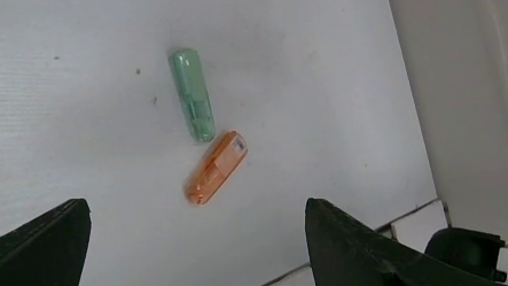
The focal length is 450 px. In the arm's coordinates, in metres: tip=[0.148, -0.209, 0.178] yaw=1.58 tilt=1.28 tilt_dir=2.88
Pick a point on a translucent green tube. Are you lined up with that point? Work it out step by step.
Translucent green tube: pixel (184, 61)
Going straight down, the gripper lands at: (10, 248)
Gap right in the picture: about 0.126 m
Gap up in the picture: about 0.169 m
Picture right, in the arm's axes = (cos(yaw), sin(yaw)) = (cos(1.58), sin(1.58)) = (-0.009, 1.000)
Picture up, in the arm's axes = (-sin(yaw), cos(yaw)) = (-1.000, -0.009)
Move = gap right * picture right + gap up * picture up = 0.126 * (-0.009, 1.000) + 0.169 * (-1.000, -0.009) = (-0.170, 0.124) m
New position = tip + move = (0.148, -0.209) + (-0.170, 0.124) = (-0.022, -0.085) m
Distance to move = sqrt((-0.170)^2 + 0.124^2) = 0.210 m
Lined up (within 0.02 m)? 0.210 >= 0.02, so no
